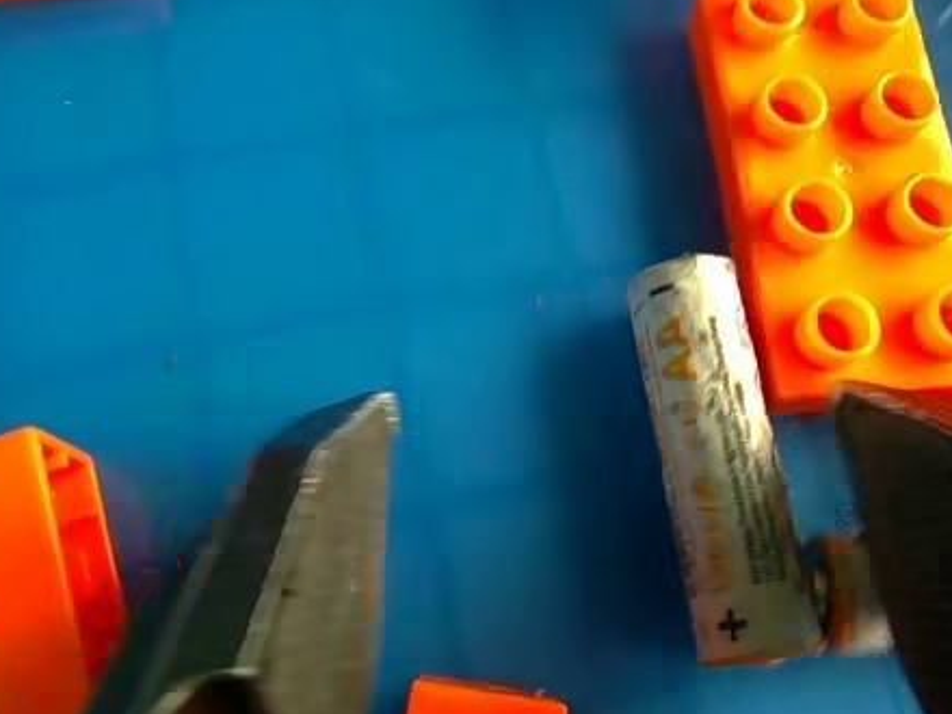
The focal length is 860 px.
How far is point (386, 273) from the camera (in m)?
0.114
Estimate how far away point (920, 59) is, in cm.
11.9
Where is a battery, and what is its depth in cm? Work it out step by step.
Location: (747, 587)
Opposite edges: (679, 260), (763, 660)
Apparent size = √((763 − 679)² + (660 − 260)²) = 409 px
Actual size ≈ 4.7 cm
Distance from the camera = focal length × actual size ÷ apparent size = 860 × 4.7 ÷ 409 = 9.9 cm
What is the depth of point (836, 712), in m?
0.101
